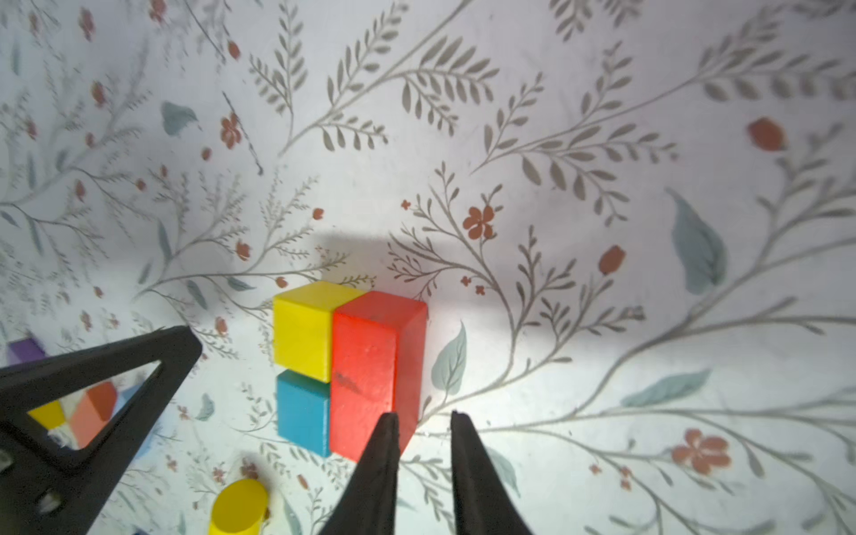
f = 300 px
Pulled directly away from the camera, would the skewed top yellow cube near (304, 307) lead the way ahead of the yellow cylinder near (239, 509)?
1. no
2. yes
1.
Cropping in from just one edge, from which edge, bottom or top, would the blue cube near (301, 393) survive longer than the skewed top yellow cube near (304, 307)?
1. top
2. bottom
1.
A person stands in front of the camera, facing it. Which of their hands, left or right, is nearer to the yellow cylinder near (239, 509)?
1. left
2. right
2.
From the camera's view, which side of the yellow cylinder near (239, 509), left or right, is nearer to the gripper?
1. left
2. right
2.
